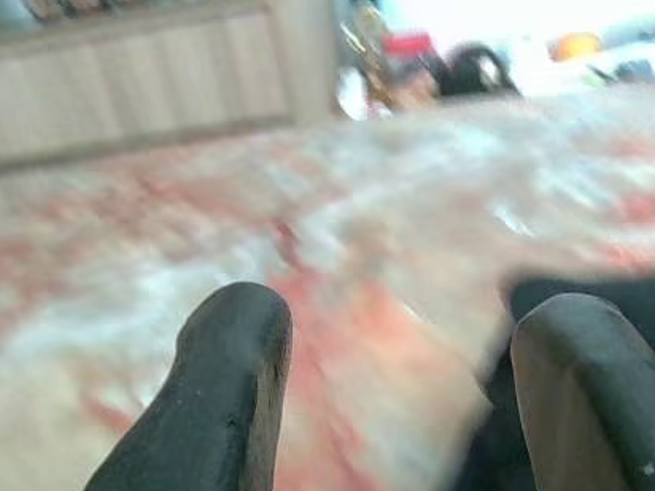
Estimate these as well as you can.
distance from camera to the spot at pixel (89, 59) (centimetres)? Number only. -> 91.5
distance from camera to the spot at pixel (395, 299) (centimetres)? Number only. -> 35.8
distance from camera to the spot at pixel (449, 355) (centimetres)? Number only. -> 29.9
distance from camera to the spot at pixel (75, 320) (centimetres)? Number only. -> 41.0
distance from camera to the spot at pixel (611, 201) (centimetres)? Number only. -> 43.6
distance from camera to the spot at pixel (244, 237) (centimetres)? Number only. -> 48.7
